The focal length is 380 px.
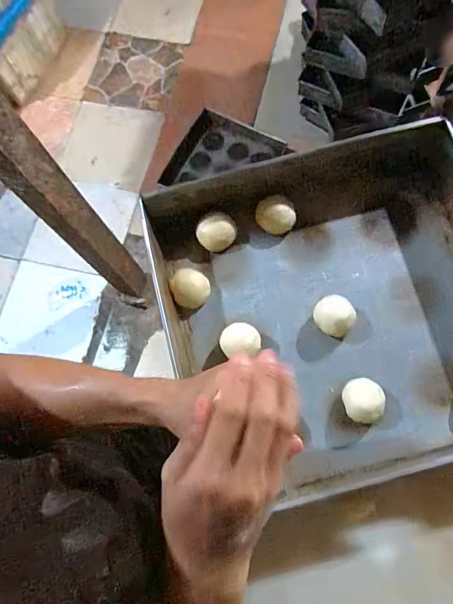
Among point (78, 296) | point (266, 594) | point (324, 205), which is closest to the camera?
point (266, 594)

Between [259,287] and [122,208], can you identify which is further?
[122,208]

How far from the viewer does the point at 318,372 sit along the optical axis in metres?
0.478

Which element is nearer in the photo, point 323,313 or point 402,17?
point 323,313

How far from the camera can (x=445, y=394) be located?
447 mm

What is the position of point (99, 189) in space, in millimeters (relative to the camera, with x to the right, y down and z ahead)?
(-523, -448, 1746)

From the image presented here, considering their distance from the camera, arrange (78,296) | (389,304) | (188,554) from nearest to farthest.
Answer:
1. (188,554)
2. (389,304)
3. (78,296)

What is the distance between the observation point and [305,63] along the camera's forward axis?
154.9 cm

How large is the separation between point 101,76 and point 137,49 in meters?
0.218

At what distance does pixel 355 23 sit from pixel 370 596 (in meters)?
1.589

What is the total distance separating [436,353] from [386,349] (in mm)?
64

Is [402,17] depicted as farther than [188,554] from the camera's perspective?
Yes

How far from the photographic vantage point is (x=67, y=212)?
3.424 feet

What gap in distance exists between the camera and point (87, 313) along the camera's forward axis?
160.5 centimetres

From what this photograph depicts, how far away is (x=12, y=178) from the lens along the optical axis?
0.914 m

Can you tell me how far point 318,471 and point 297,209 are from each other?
36.0cm

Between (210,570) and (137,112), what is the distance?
6.823 ft

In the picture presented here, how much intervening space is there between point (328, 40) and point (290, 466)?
149.6 centimetres

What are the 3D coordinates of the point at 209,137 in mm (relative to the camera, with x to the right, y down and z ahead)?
(-62, -699, 1816)

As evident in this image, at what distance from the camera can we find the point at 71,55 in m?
2.043

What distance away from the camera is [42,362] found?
38.4cm

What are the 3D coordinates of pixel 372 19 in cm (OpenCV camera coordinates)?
(47.7, -87.8, 130.7)

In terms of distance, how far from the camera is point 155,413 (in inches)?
12.22
